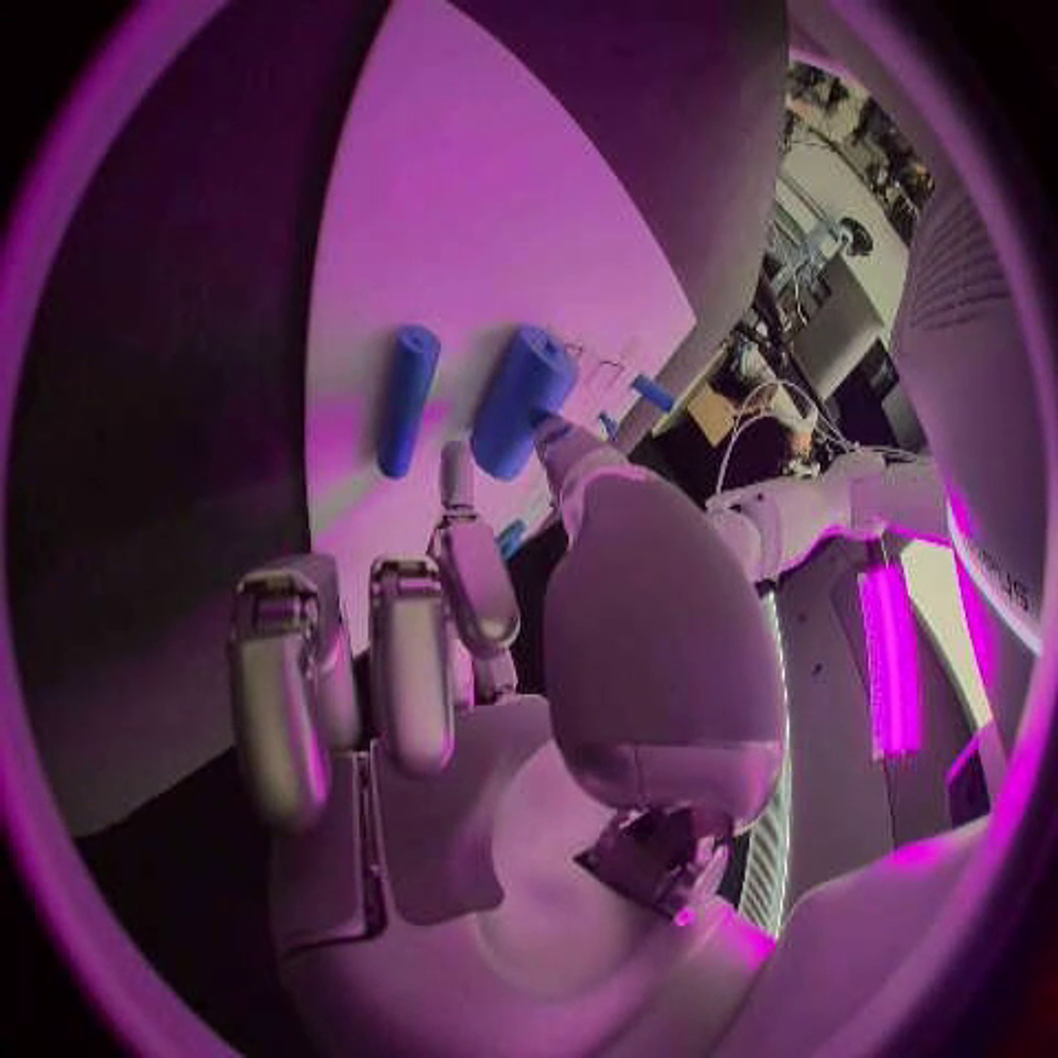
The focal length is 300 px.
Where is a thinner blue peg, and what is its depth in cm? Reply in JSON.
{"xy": [404, 397], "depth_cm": 8.9}
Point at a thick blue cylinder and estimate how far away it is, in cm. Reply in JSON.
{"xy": [521, 402], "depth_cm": 12.8}
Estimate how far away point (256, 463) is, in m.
0.078
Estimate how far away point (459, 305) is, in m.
0.094
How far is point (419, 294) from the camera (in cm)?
8.0
